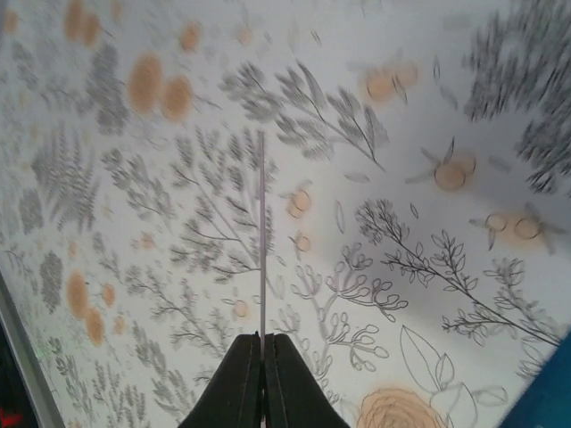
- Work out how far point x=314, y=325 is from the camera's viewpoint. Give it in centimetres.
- About 17.9 cm
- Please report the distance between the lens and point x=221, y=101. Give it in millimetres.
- About 218 mm
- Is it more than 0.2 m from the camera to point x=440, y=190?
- No
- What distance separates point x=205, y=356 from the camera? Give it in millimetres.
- About 224 mm
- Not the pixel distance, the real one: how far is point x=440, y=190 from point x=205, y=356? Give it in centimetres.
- About 16.1 cm
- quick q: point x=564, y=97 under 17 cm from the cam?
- Yes
